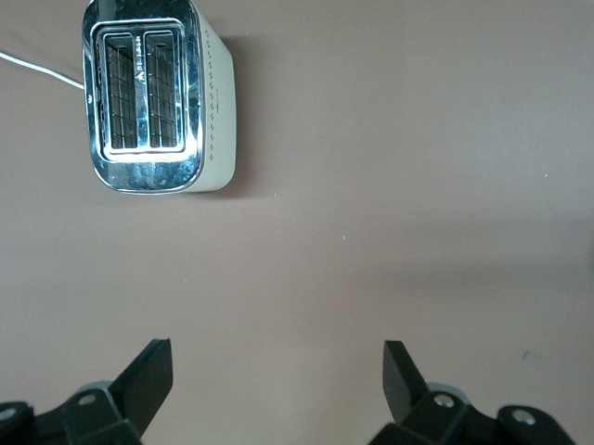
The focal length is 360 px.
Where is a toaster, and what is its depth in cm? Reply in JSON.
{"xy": [160, 81], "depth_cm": 48.1}
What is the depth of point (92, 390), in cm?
12.6
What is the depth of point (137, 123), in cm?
46.3
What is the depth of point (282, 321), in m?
0.642
